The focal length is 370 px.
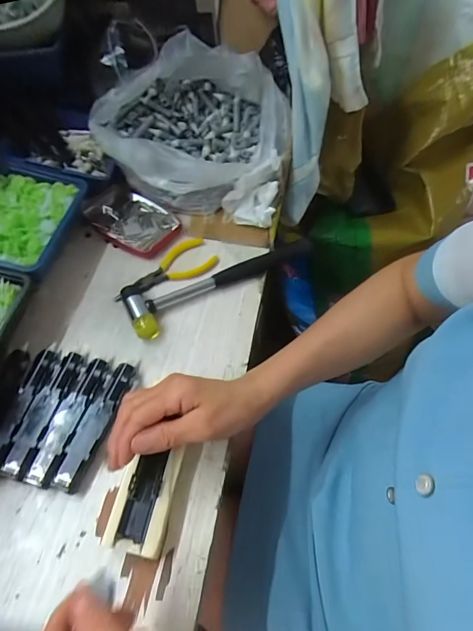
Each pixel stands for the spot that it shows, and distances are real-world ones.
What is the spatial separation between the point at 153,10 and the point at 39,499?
624 mm

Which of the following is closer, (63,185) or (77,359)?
(77,359)

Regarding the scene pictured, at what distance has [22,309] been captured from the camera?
401mm

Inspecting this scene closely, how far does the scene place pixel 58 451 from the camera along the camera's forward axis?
1.068ft

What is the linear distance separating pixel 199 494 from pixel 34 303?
10.56 inches

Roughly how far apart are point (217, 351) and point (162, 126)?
33.0 cm

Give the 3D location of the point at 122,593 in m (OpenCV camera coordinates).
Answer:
(-0.088, 0.215, 0.289)

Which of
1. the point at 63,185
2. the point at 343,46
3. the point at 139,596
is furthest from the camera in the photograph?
the point at 63,185

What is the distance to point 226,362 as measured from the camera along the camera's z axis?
15.50 inches

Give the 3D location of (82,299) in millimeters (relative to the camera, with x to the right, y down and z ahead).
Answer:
(-177, -18, 430)

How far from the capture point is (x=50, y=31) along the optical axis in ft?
1.521

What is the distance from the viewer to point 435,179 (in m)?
0.561

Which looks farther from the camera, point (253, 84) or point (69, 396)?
point (253, 84)

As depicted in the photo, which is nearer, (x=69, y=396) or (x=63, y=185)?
(x=69, y=396)

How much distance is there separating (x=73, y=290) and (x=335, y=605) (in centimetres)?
40.7

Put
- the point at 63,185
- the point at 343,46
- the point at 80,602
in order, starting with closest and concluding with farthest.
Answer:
the point at 80,602
the point at 343,46
the point at 63,185

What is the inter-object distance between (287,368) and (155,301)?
17.2cm

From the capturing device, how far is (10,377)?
14.51 inches

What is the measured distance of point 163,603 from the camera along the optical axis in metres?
0.286

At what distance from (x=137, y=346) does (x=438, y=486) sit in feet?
0.956

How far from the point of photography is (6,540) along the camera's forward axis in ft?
1.009

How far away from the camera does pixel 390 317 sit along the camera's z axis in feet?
1.149

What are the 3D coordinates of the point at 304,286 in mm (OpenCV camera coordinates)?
(134, -57, 735)
